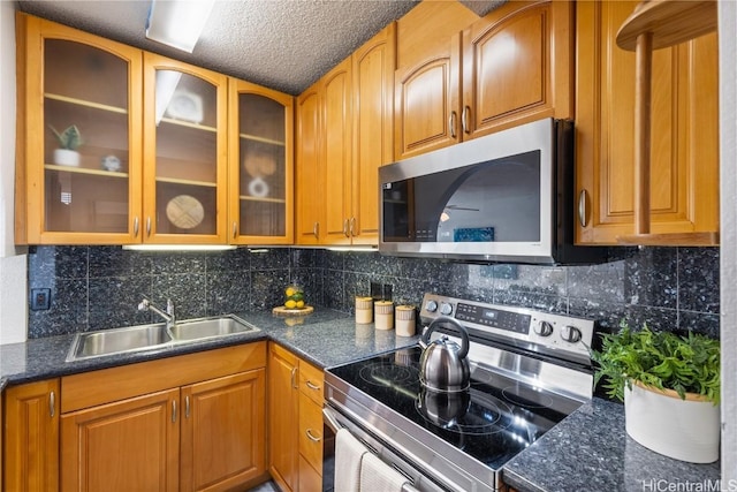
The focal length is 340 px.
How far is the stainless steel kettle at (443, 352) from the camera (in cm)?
115.2
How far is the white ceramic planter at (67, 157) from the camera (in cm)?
159.2
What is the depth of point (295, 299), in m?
2.332
